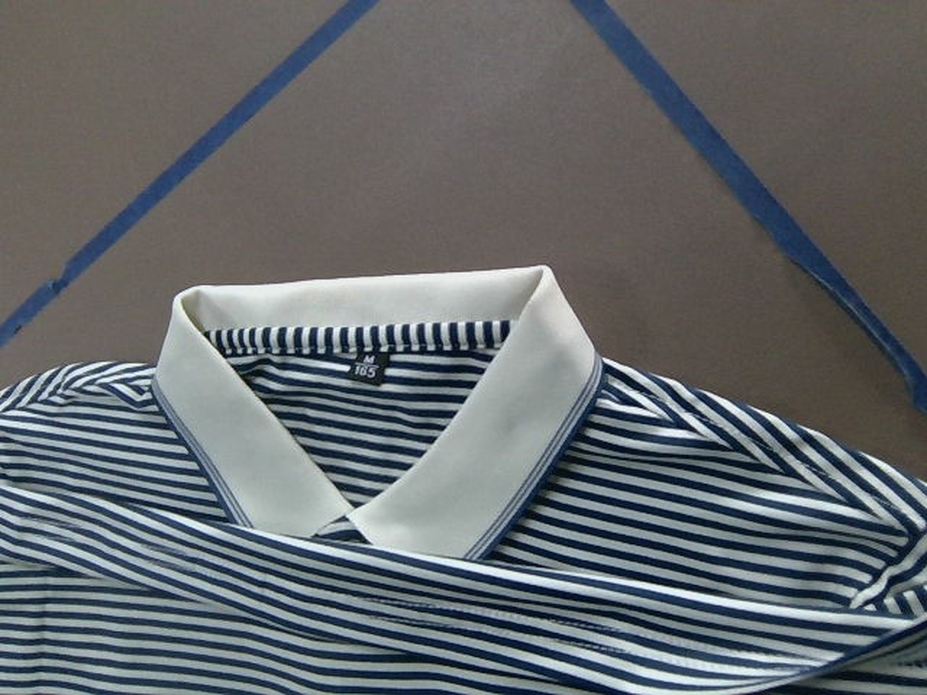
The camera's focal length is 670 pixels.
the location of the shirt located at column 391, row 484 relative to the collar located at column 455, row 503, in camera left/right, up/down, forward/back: 2.6 cm to the left, 0.5 cm up and 1.1 cm forward
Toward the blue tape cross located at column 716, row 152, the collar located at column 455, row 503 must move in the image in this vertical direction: up.
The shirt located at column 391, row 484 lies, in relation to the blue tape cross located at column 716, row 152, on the left side of it in the image.
